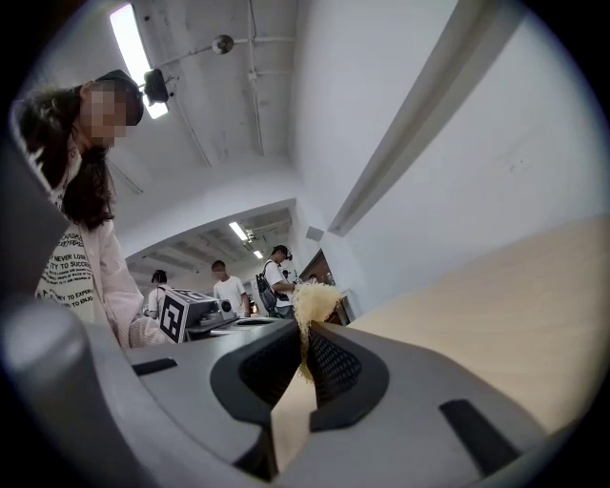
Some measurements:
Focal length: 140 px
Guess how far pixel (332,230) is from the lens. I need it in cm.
The camera is separated from pixel (332,230) by 169.3 centimetres.
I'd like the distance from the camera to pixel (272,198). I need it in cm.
Looking through the camera, pixel (272,198) is about 184.7 centimetres away.
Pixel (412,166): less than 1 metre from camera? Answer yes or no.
yes
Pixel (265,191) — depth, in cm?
The camera sees pixel (265,191) at a depth of 187.4 centimetres.
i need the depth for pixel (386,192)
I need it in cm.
From the lens, pixel (386,192) is about 84.1 centimetres away.
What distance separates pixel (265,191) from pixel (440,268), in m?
The 3D distance between pixel (265,191) and pixel (440,268) comes to 2.013 metres.
